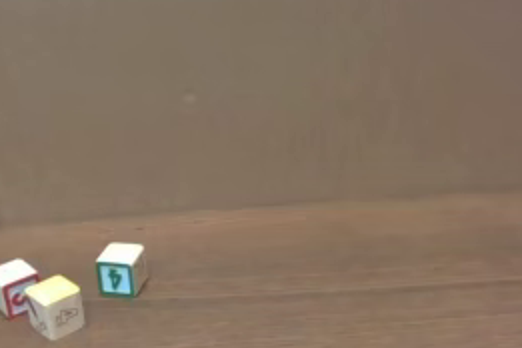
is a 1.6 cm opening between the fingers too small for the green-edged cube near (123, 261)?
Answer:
yes
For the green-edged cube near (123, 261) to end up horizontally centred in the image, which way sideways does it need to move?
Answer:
right
